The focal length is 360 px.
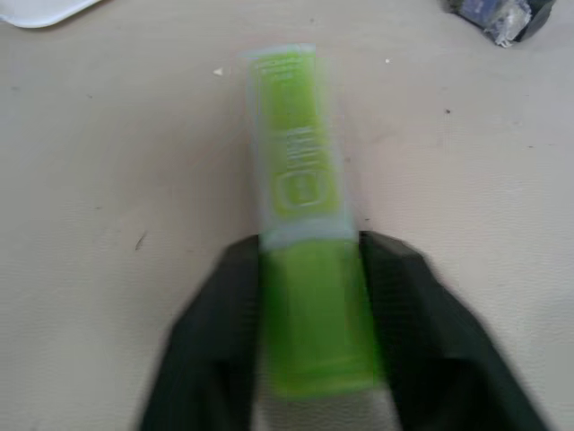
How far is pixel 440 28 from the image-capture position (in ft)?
0.472

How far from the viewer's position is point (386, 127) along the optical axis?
0.121m

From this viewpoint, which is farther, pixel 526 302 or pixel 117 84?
pixel 117 84

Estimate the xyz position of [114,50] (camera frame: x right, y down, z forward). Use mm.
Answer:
(-67, -66, 140)

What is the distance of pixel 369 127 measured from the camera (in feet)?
0.398

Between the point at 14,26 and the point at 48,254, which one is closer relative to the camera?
the point at 48,254

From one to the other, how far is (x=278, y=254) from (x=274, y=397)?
0.037 m

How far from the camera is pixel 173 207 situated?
0.363 feet

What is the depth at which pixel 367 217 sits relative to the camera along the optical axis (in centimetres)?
10.9

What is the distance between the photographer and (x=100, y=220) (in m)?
0.110

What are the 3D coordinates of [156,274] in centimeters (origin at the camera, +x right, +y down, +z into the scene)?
(-3.7, 1.7, 10.2)

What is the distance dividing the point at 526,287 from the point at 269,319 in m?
0.074

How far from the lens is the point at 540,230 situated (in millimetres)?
106

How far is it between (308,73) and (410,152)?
0.042m

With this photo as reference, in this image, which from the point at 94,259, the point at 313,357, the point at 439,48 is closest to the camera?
the point at 313,357

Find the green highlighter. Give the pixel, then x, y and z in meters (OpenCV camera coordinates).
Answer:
(301,234), at (0.005, 0.005, 0.087)

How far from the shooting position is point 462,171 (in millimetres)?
114
